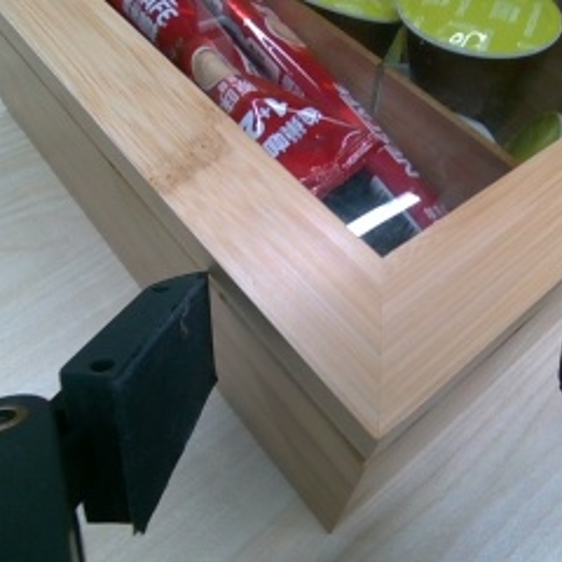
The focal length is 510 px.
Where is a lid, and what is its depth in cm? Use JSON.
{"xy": [497, 29], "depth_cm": 15.4}
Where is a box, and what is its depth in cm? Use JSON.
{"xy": [359, 333], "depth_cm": 8.4}
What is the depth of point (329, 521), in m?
0.135
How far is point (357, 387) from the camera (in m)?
0.079
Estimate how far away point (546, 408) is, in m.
0.174
